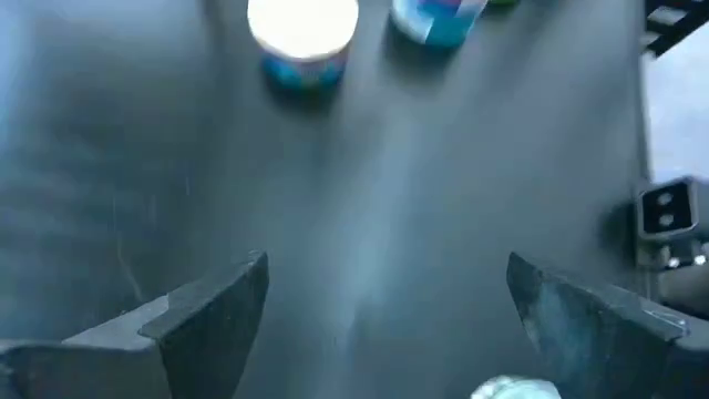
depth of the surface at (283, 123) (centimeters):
30.2
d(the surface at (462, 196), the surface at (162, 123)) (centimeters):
25.4
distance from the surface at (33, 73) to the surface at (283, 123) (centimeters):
20.4
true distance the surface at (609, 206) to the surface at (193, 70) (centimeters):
38.5
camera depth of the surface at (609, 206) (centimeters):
31.7
